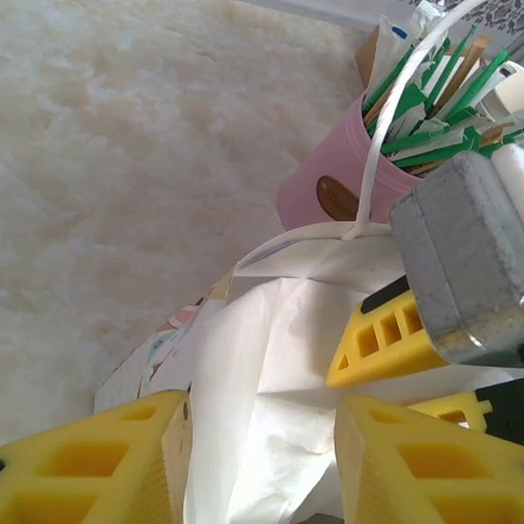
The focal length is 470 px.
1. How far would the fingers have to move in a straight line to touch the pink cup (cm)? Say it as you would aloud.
Thirty-seven centimetres
